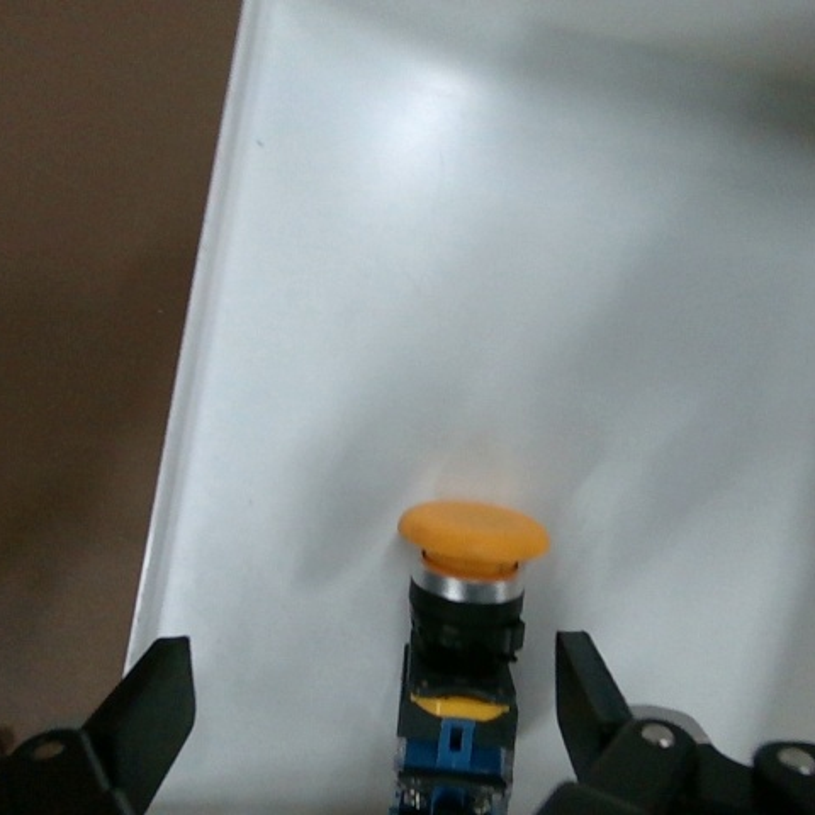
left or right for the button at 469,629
From what I can see, right.

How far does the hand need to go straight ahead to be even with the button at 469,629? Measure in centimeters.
2.5 cm forward.

